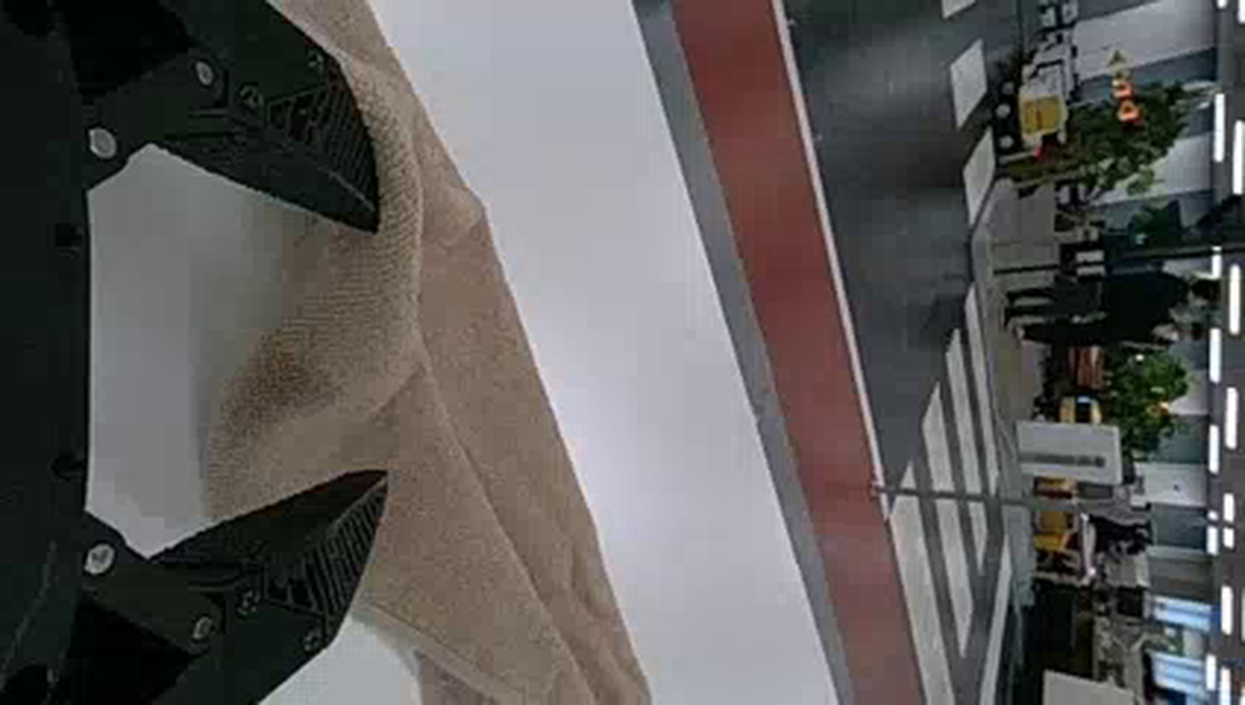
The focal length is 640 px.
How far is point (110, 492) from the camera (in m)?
0.22
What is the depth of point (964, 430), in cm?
528.3
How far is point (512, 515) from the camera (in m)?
0.34
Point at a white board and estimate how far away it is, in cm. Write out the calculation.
Position in the image: (1052, 439)
Endpoints: (1068, 479), (1071, 423)
Apparent span = √((1071 − 1068)² + (479 − 423)²) = 56 px
Real span ≈ 57.2 cm
Distance = focal length × real span ÷ apparent span = 640 × 57.2 ÷ 56 = 653.7 cm
